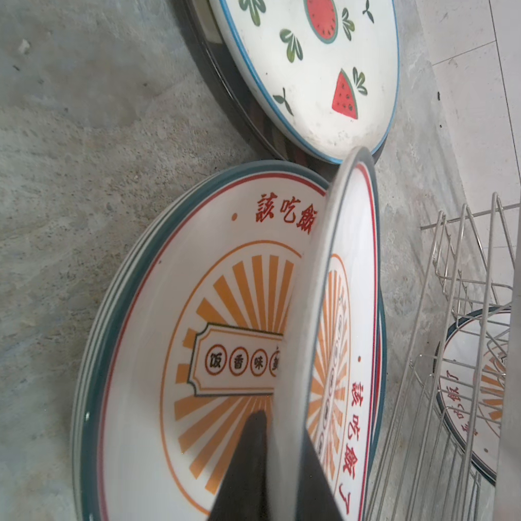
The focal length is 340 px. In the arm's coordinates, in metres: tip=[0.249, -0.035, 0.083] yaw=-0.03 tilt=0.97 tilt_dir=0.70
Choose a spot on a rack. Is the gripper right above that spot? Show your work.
Rack: pixel (427, 483)
Going straight down, the gripper lands at: (157, 388)
Offset right in the image: about 0.333 m
Offset up in the image: about -0.168 m
Image right, in the arm's axes = (cos(yaw), sin(yaw)) = (cos(-0.03), sin(-0.03)) = (1.000, -0.030)
Image up, in the arm's axes = (-sin(yaw), cos(yaw)) = (0.030, 1.000)
Move = offset right * image right + offset up * image up = 0.333 * (1.000, -0.030) + (-0.168) * (0.030, 1.000) = (0.328, -0.178) m
New position = tip + move = (0.249, -0.035) + (0.328, -0.178) = (0.577, -0.213) m
Length of the move = sqrt(0.328^2 + (-0.178)^2) = 0.373 m
Lined up (within 0.02 m)? 0.373 >= 0.02, so no
